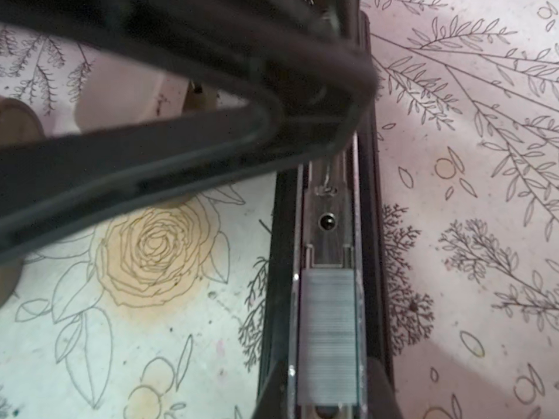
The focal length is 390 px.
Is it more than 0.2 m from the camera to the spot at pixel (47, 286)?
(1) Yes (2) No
2
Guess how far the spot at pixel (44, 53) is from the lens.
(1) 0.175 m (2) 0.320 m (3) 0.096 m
1
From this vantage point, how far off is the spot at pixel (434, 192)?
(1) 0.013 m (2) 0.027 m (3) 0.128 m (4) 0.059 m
3
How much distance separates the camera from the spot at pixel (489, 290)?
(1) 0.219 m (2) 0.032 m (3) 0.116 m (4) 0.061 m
3
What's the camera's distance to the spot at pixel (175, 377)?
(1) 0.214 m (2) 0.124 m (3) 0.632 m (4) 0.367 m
2
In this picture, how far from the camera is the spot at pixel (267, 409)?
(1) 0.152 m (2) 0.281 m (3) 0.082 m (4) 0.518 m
3
